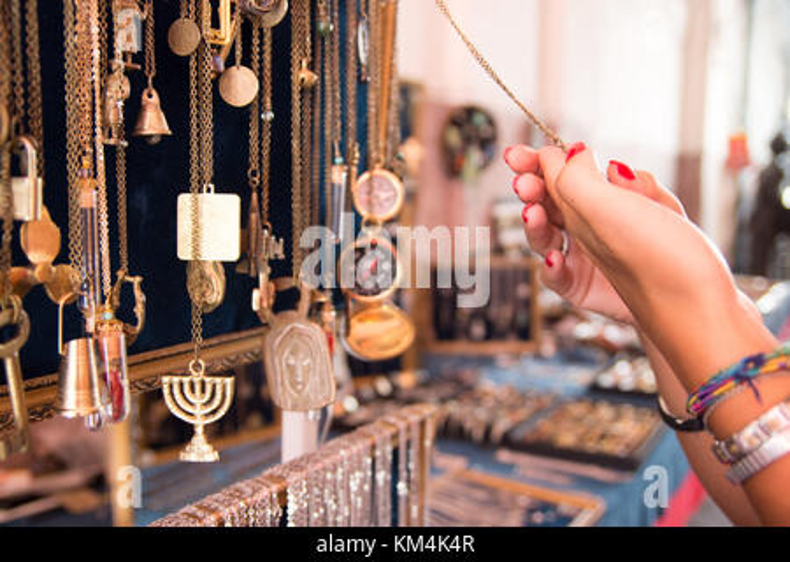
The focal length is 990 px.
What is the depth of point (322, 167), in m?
0.580
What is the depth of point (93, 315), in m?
0.437
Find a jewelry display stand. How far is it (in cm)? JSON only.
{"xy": [334, 482], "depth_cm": 55.7}
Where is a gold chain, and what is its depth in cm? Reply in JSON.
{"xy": [267, 123], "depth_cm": 52.8}
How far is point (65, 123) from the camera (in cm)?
44.5
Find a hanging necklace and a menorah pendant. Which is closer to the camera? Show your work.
Hanging necklace: at (260, 174), depth ~ 53.4 cm
Menorah pendant: at (199, 406), depth ~ 47.0 cm
Depths: 47.0 < 53.4
Closer to the camera: menorah pendant
